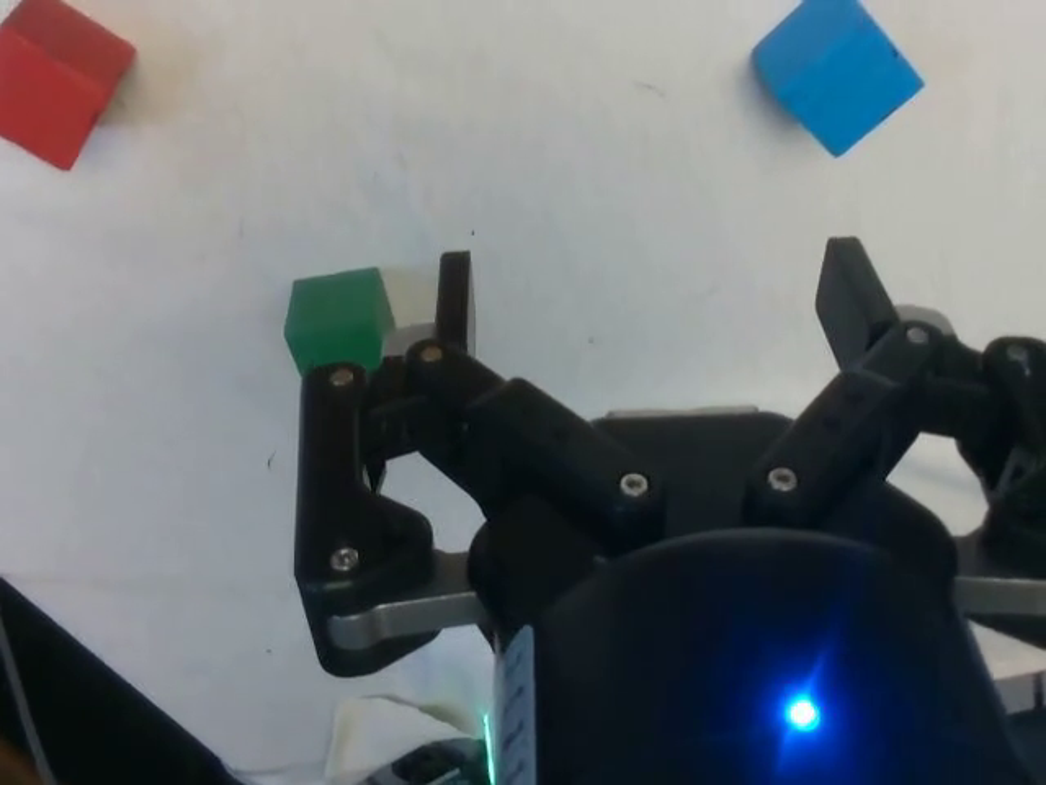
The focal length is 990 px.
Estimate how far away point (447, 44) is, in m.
0.48
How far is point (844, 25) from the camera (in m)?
0.43
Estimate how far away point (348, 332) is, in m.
0.52
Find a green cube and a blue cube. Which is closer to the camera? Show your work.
Green cube: at (339, 314), depth ≈ 52.8 cm
Blue cube: at (829, 64), depth ≈ 43.9 cm
Depths: 43.9 < 52.8
Closer: blue cube
